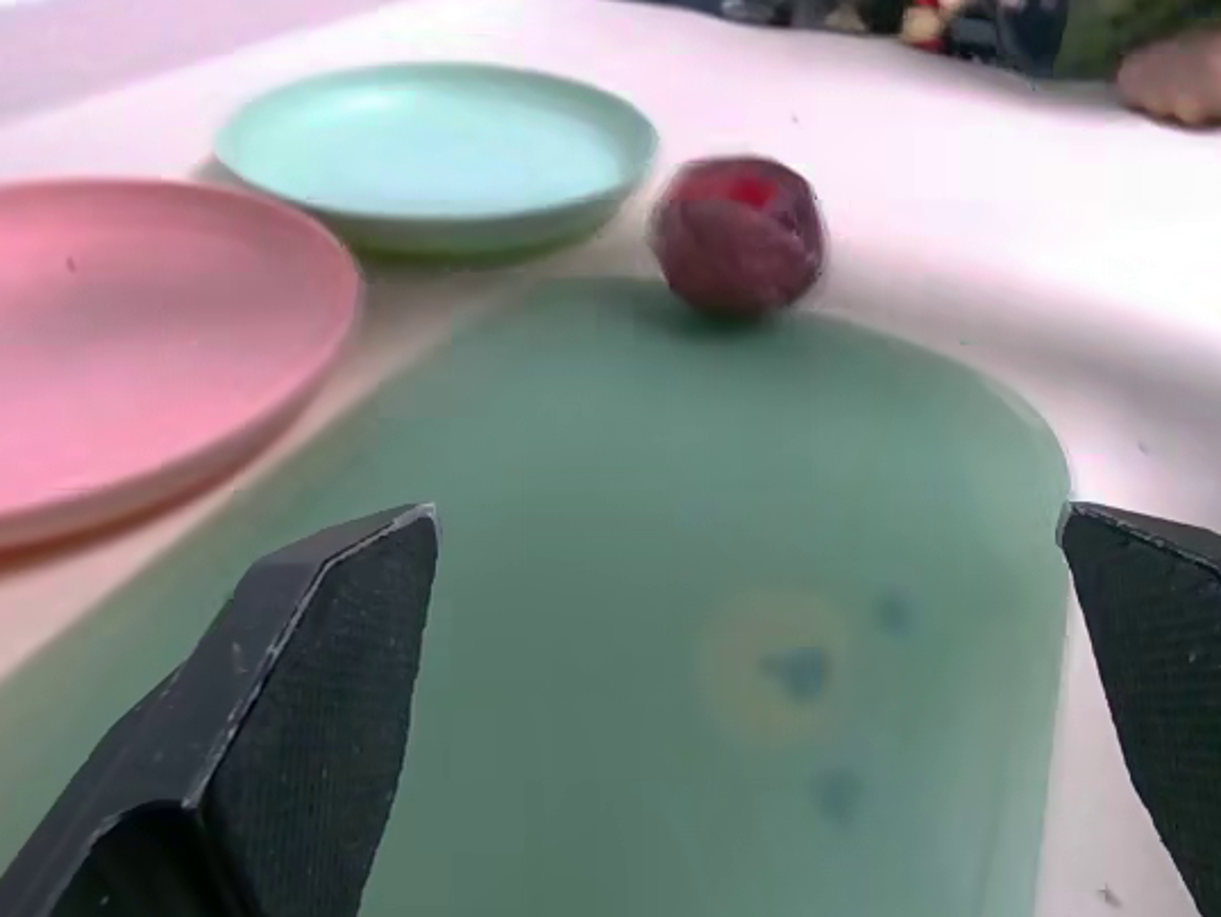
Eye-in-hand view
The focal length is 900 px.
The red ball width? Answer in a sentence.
It's about 2.4 inches across.
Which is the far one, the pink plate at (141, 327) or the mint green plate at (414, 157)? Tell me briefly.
The mint green plate, by depth.
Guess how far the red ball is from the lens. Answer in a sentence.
I'd say 11.6 inches.
